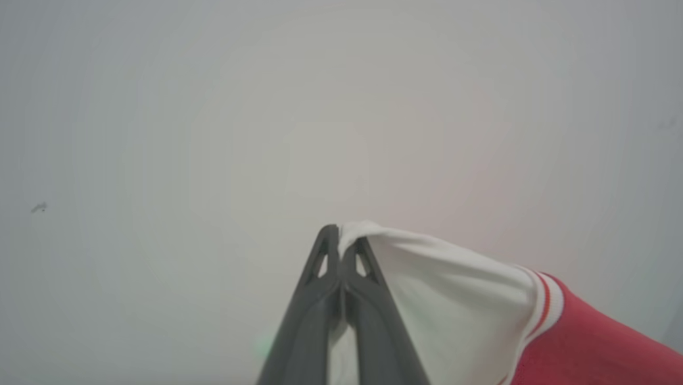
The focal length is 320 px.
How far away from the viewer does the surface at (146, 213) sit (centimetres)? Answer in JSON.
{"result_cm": 23.9}
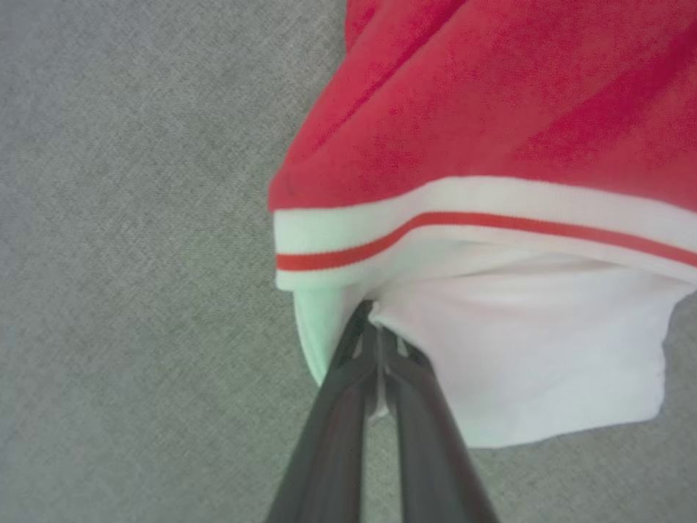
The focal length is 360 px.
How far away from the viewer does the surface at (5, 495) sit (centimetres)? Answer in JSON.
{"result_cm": 22.5}
